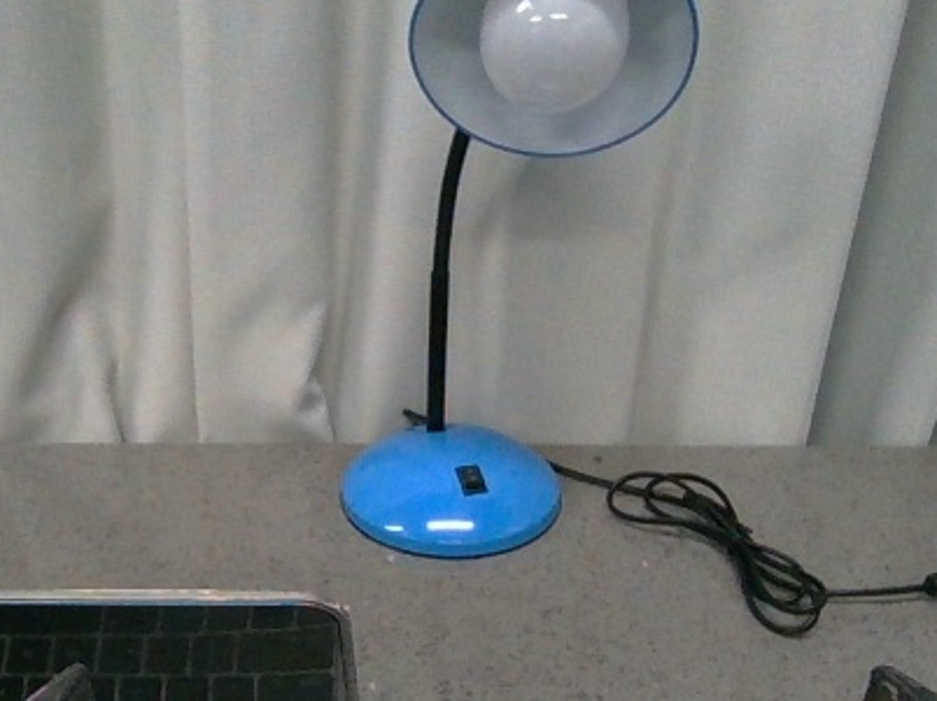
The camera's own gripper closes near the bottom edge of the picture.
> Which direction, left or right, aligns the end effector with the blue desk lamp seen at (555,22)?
Right.
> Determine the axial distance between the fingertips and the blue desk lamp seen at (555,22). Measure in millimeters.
~329 mm.
